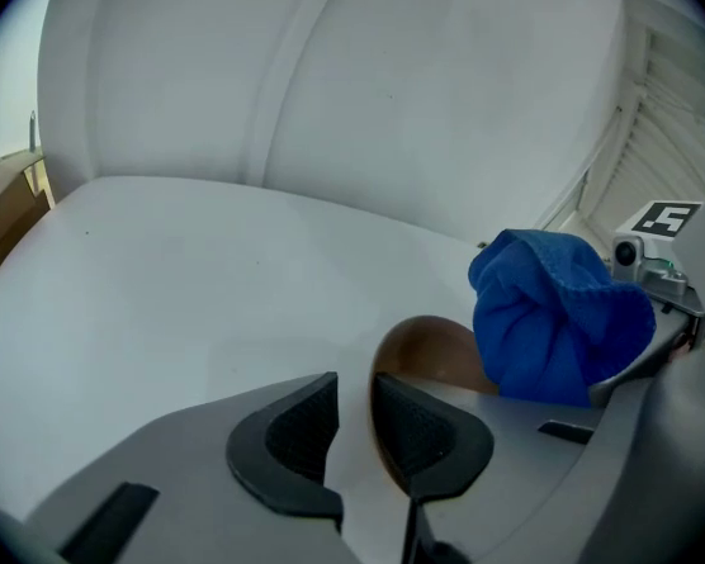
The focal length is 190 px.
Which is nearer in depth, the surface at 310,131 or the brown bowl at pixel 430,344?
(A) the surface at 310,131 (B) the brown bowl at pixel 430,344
(B)
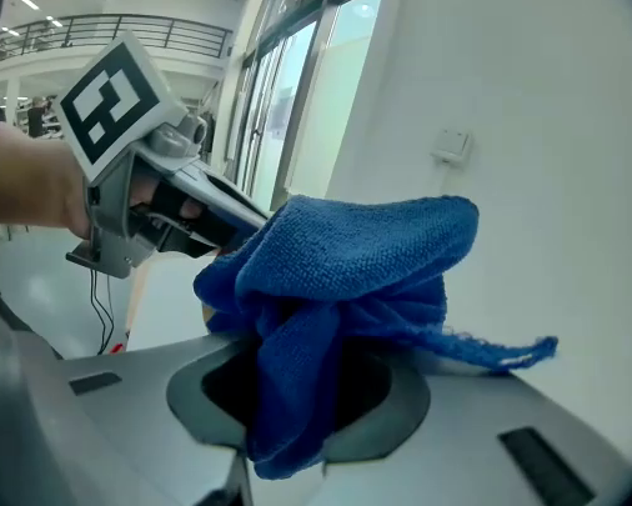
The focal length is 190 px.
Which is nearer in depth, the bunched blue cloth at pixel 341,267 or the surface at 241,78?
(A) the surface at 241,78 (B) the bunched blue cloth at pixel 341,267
(B)
